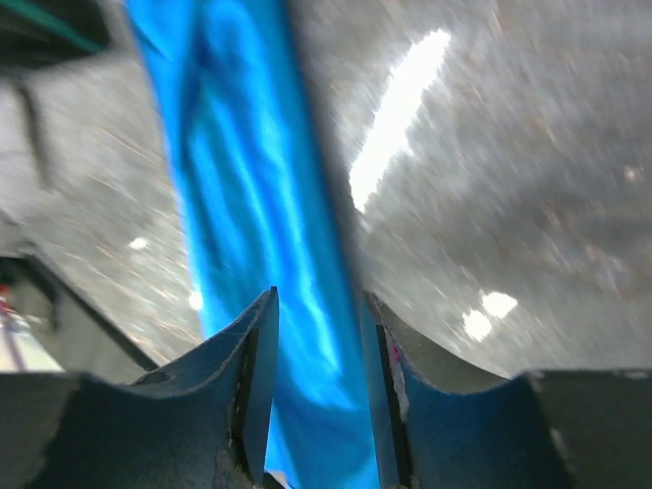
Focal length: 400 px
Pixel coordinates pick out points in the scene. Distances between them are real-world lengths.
How far is the point at (527, 162) located from the point at (554, 141)?

0.010m

Which has more distance from the camera: the point at (19, 222) or the point at (554, 141)?

the point at (19, 222)

Let me know whether the point at (409, 238) is farther from the camera than 0.3m. Yes or no?

no

Pick the farther one: the point at (527, 162) or the point at (30, 281).

the point at (30, 281)

How far off is the point at (504, 150) from whoever took this picture?

0.131m

